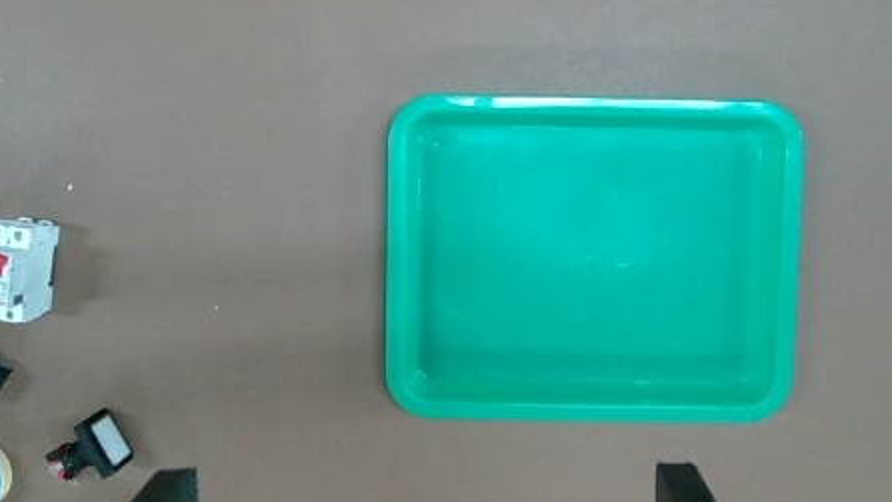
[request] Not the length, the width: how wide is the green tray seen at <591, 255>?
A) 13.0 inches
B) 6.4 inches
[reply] A) 13.0 inches
